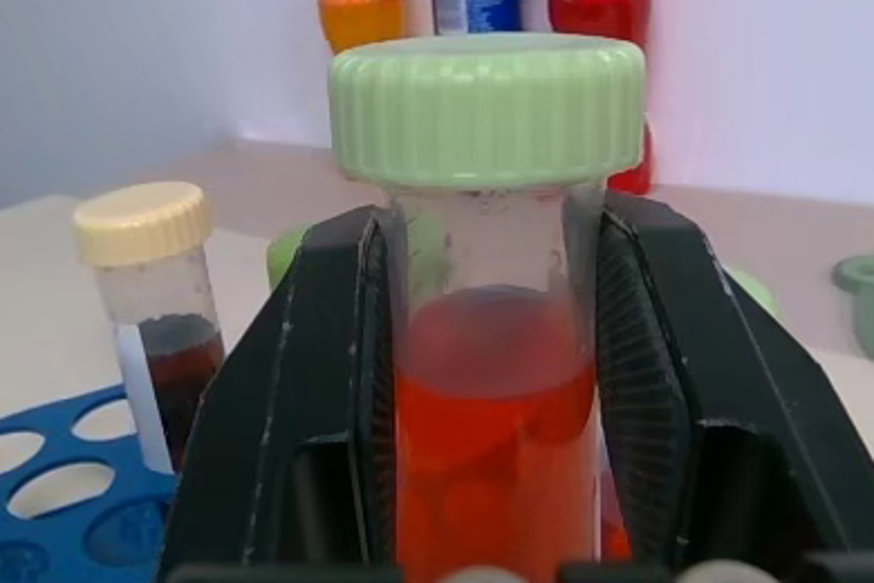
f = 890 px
To pick up the cream cap seen at column 135, row 225, how wide is it across?
Measured across, the cream cap seen at column 135, row 225 comes to 33 millimeters.
